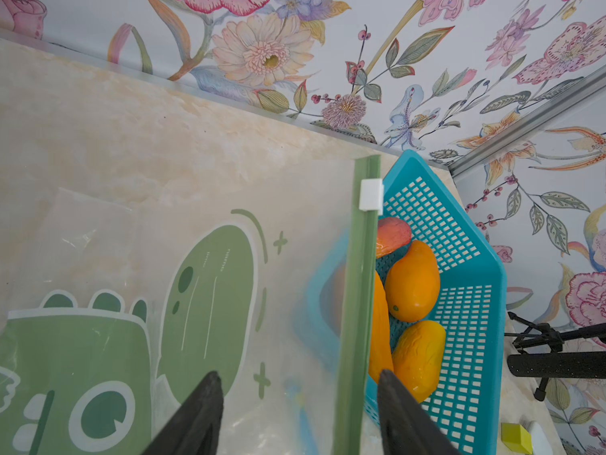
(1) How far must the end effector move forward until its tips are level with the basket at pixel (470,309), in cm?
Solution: 27.2
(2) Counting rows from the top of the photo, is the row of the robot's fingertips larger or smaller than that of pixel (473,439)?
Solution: smaller
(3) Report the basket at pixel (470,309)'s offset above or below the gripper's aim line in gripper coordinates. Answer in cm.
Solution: down: 20.8
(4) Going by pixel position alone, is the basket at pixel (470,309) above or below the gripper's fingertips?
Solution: above
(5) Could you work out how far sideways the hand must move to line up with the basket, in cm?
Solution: right: 27.0
